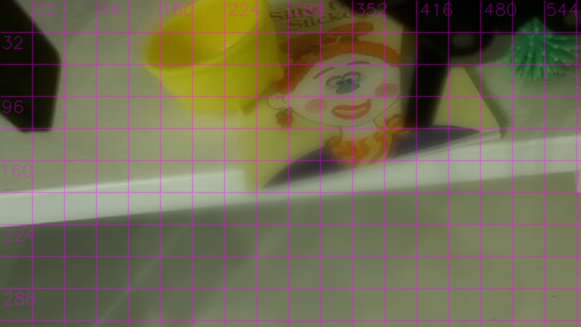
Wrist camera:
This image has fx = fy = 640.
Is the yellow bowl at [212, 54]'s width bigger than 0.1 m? Nope.
